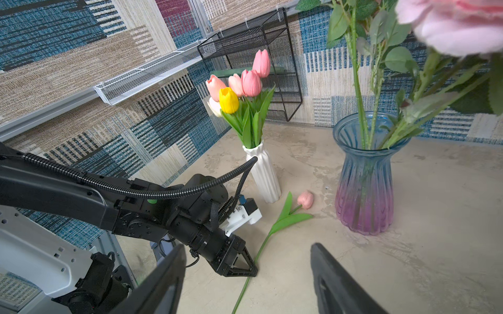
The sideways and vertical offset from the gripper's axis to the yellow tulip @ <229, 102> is 0.04 m left and 0.03 m up.
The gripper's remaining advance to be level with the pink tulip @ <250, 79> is 0.28 m.
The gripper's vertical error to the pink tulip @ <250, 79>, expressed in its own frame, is 0.06 m up.
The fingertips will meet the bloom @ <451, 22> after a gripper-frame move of 0.10 m right, 0.10 m up and 0.04 m forward.
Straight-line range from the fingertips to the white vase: 0.35 m.
